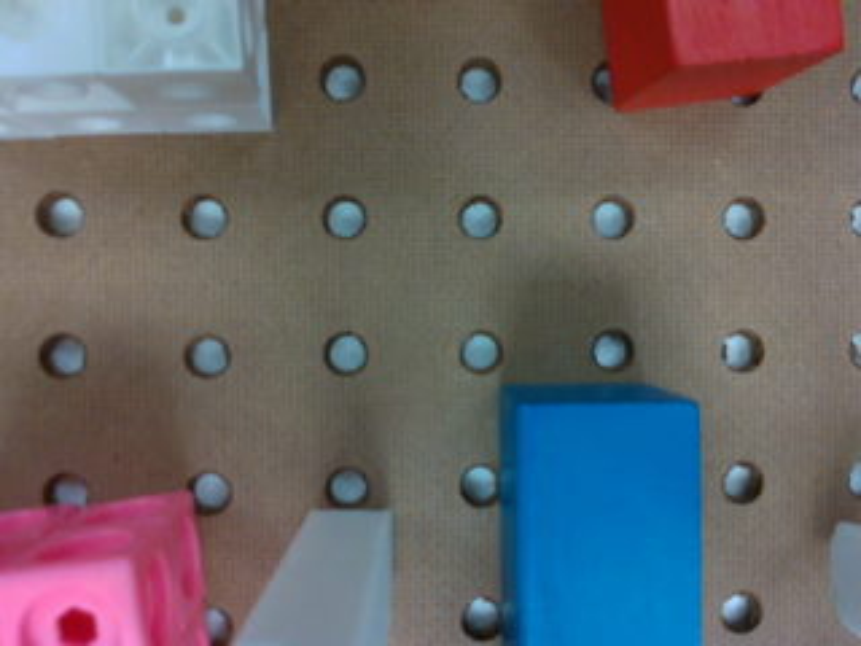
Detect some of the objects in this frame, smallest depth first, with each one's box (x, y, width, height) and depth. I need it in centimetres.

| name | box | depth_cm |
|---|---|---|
| white plastic cube | [0, 0, 272, 137] | 11.0 |
| pink plastic cube | [0, 493, 210, 153] | 11.1 |
| blue wooden block | [500, 385, 202, 261] | 12.5 |
| red wooden block | [603, 0, 242, 110] | 12.7 |

